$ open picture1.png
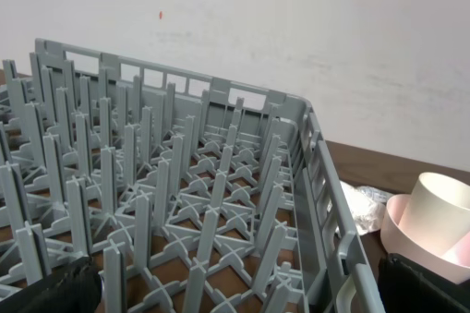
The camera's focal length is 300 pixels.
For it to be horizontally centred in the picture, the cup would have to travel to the left.
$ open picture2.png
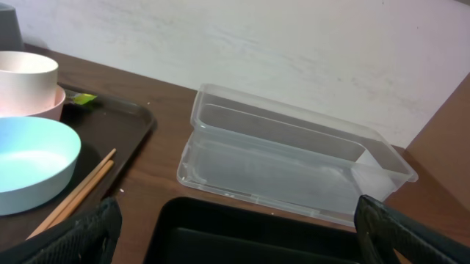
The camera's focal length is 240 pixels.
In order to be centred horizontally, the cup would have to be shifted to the right.
